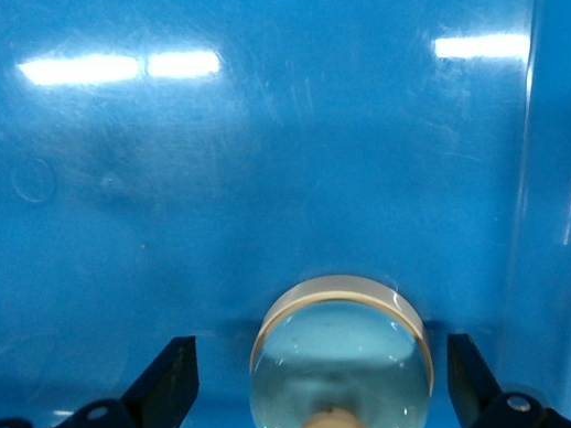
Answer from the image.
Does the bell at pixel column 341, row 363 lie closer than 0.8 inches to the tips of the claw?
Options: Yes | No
No
